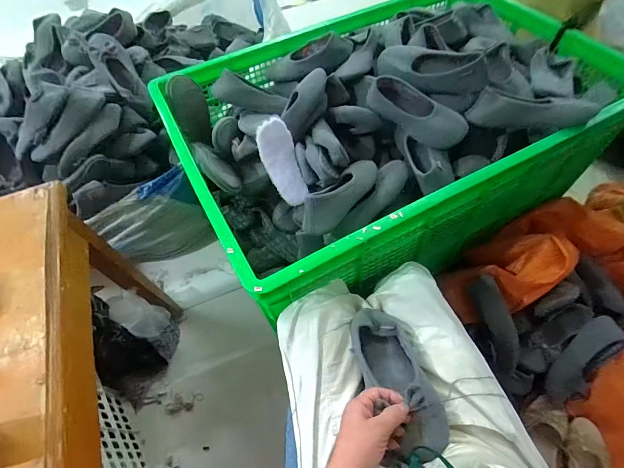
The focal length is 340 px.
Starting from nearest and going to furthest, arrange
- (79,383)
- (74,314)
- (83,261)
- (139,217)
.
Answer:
(79,383) < (74,314) < (83,261) < (139,217)

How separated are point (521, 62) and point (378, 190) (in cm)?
72.0

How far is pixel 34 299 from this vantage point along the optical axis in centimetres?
48.1

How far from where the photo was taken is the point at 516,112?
0.768m

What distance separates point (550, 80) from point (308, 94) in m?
0.672

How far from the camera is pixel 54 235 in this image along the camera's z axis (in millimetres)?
559

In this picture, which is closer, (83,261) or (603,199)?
(83,261)

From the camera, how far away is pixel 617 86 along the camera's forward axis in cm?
91.2

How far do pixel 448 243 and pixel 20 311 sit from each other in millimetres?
820

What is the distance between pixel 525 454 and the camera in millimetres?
447

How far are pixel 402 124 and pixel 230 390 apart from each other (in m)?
0.839

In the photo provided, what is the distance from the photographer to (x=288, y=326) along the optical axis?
57.7cm

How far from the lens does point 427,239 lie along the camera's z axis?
732 mm

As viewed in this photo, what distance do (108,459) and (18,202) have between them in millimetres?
545

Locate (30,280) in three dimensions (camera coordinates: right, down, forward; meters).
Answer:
(-0.411, 0.069, 0.498)

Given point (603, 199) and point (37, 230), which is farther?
point (603, 199)

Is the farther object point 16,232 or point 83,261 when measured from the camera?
point 83,261

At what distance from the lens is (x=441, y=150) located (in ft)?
2.489

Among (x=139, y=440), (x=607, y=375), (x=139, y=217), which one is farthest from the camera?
(x=139, y=217)

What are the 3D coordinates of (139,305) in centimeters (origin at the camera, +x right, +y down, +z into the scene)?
(-44.7, 18.5, 87.4)

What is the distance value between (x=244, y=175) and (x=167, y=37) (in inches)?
33.92

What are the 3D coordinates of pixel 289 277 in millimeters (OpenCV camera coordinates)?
(-35, 70, 533)

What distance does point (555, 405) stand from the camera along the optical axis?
78.5 cm
